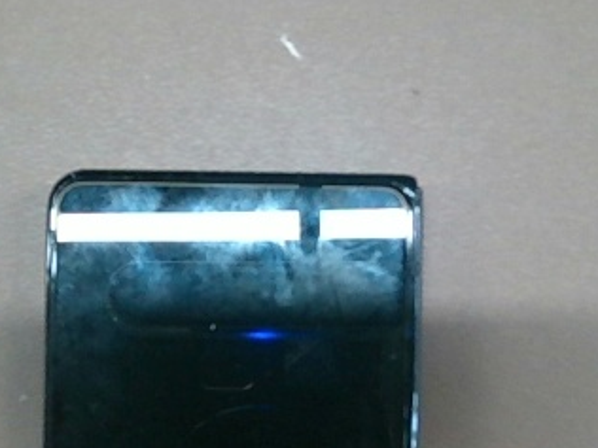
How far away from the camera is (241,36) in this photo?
5.93 inches

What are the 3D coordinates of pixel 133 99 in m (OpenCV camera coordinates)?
(-0.033, -0.025, 0.149)

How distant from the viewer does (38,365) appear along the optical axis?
14.5 centimetres

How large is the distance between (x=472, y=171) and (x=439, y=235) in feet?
0.05

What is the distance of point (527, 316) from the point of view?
0.15m

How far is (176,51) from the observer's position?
5.91 inches

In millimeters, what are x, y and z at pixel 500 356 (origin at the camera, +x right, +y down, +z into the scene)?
(41, 27, 147)

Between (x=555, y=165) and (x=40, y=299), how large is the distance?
4.23 inches

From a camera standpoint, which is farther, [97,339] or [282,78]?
[282,78]

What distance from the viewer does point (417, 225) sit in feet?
0.43

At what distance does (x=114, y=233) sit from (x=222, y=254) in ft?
0.06

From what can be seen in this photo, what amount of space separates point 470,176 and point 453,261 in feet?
0.06

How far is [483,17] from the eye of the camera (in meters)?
0.15

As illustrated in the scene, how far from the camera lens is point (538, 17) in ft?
0.50

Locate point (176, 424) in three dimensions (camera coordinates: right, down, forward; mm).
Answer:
(-22, 36, 128)

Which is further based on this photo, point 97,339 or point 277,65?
point 277,65

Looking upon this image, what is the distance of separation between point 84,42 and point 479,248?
0.09m

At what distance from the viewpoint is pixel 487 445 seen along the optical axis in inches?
5.73

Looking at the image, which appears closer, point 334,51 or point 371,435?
point 371,435

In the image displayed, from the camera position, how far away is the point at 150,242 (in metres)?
0.13

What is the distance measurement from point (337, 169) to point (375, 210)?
0.02m
